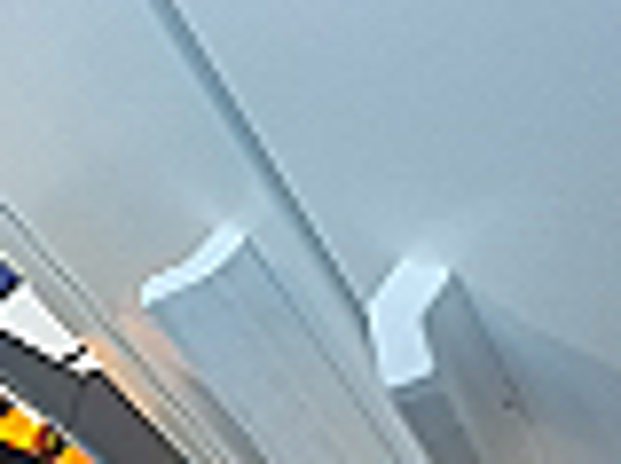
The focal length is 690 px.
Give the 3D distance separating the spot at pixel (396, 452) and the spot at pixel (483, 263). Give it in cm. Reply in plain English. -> Roughly 10.6 cm in a straight line.
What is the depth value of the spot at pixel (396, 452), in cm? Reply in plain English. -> Estimated at 22.0 cm.
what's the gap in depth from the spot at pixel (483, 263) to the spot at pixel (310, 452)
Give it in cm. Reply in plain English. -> Looks like 8.1 cm.
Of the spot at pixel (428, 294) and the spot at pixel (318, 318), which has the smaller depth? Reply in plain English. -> It's the spot at pixel (428, 294).
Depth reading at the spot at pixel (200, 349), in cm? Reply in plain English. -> Around 19.2 cm.
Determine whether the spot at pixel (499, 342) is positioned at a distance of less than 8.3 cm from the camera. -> no
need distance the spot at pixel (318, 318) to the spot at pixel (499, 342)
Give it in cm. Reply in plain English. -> About 5.5 cm, straight-line.
